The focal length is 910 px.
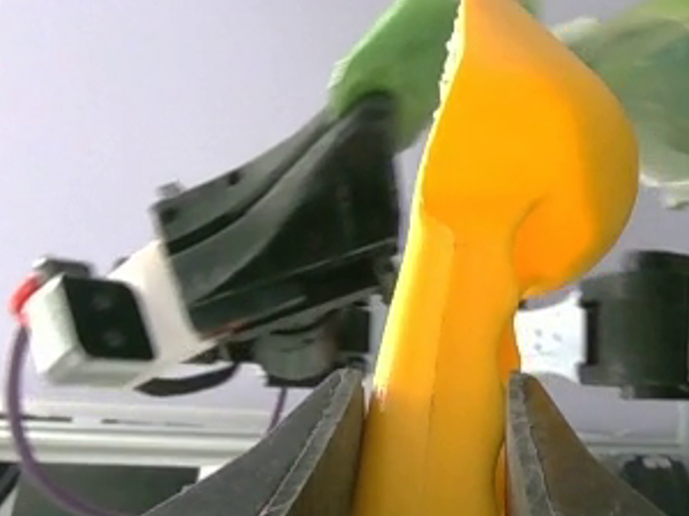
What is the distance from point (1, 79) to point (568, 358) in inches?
22.97

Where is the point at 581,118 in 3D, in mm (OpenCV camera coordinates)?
(50, -29, 185)

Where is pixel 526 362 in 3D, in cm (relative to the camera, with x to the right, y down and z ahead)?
(12.9, 7.4, 63.1)

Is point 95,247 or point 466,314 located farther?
point 95,247

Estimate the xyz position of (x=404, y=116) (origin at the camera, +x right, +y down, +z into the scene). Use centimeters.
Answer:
(2.4, -5.6, 36.0)

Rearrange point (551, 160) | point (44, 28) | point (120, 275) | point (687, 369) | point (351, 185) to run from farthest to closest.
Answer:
point (44, 28) > point (687, 369) > point (120, 275) > point (351, 185) > point (551, 160)

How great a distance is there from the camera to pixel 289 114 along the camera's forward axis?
833 millimetres

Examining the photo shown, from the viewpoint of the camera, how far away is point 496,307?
0.492ft

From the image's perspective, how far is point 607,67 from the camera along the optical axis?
27.6cm

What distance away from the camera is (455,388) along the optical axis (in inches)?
5.27

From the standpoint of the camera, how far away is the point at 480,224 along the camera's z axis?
0.561 ft

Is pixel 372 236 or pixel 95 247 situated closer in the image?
pixel 372 236

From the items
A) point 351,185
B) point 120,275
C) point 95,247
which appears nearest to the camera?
point 351,185

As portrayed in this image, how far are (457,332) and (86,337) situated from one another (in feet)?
0.892

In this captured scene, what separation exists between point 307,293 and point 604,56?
17.9 centimetres

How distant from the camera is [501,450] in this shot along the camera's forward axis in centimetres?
12.5

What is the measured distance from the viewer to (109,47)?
837 millimetres

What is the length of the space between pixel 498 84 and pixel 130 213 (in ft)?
2.427

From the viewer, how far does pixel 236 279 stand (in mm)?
388

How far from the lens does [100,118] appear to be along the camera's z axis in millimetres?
862

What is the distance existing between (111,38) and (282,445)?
2.565 feet

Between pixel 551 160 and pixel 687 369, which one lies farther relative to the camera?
pixel 687 369

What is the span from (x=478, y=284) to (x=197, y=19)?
0.711 m
